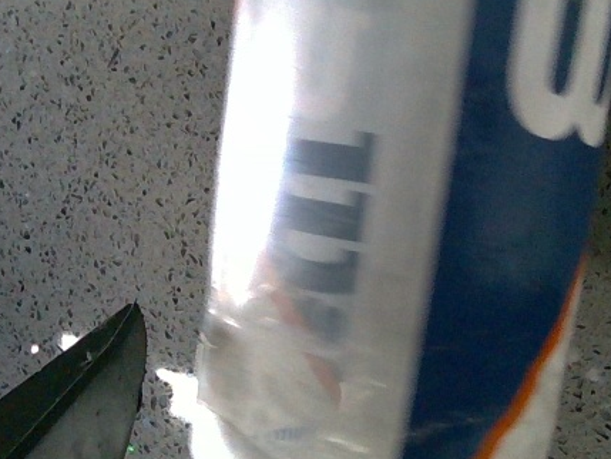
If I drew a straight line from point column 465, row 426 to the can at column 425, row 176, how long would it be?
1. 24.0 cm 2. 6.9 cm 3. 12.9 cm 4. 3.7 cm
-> 4. 3.7 cm
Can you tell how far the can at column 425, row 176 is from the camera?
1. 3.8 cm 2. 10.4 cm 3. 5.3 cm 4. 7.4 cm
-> 4. 7.4 cm
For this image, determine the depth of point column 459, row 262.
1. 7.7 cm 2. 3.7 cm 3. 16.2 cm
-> 1. 7.7 cm
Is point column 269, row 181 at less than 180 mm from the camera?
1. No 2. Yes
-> 2. Yes
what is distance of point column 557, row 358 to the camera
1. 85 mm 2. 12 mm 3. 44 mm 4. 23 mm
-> 1. 85 mm
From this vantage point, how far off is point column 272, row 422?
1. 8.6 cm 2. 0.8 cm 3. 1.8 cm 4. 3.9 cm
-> 1. 8.6 cm
